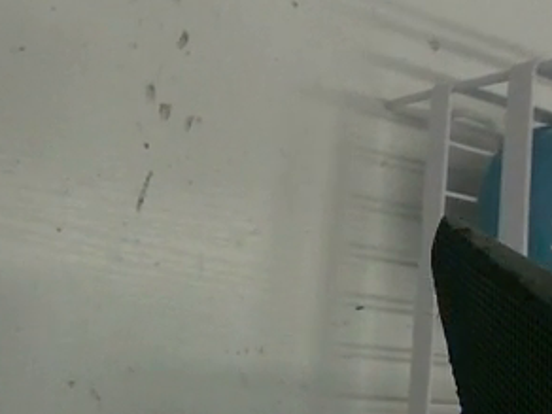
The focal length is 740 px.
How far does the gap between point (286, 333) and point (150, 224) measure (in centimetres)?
9.1

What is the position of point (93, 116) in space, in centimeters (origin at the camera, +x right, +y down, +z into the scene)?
(-8.5, -4.2, 33.5)

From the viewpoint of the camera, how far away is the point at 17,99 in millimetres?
318

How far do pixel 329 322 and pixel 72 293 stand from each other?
0.137 meters

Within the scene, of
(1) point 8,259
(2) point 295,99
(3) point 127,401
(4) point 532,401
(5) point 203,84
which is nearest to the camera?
(4) point 532,401

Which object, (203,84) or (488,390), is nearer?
(488,390)

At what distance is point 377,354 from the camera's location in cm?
40.6

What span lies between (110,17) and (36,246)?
0.112 metres

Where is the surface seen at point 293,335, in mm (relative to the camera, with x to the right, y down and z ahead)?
(9, 65, 381)

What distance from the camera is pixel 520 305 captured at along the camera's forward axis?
108 mm

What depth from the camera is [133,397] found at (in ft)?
1.109

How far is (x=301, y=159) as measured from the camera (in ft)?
1.280

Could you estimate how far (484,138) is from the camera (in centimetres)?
45.5

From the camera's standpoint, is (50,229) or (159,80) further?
(159,80)

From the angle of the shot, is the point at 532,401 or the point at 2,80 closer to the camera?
the point at 532,401

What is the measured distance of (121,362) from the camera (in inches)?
13.24

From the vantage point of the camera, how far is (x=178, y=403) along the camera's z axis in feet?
1.145

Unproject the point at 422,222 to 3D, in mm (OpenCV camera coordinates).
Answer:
(83, 8, 427)

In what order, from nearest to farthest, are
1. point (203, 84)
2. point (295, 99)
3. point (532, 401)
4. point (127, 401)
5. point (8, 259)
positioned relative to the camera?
point (532, 401)
point (8, 259)
point (127, 401)
point (203, 84)
point (295, 99)

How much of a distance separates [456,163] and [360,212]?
7.2 centimetres

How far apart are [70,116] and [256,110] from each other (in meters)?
0.096

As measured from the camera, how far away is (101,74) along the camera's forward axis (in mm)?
338

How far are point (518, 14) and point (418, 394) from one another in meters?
0.263
